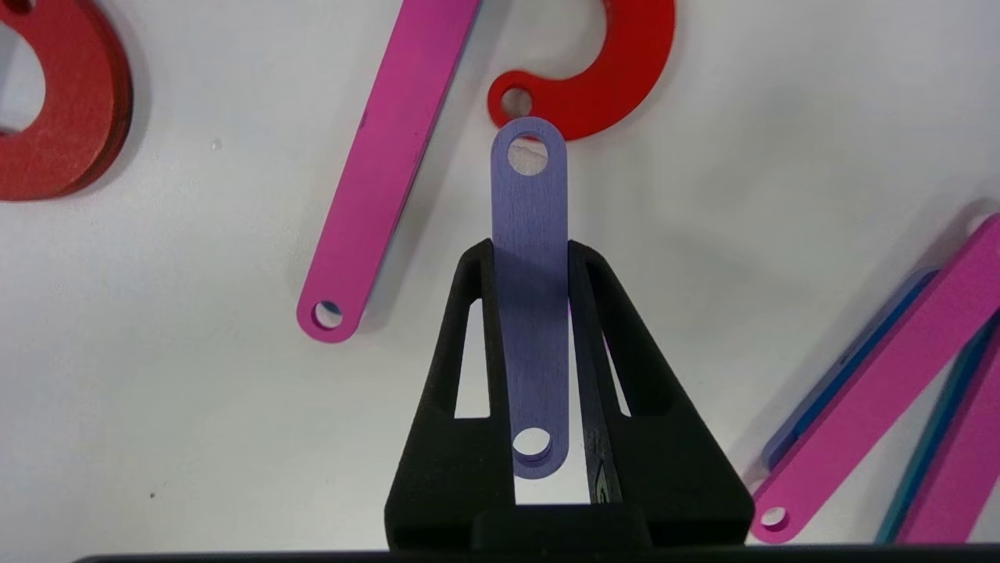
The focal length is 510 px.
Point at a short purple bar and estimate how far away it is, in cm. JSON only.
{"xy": [530, 312], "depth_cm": 12.3}
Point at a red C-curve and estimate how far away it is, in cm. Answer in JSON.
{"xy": [605, 78], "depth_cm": 14.7}
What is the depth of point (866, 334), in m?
0.167
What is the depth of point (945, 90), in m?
0.154
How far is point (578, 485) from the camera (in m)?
0.178
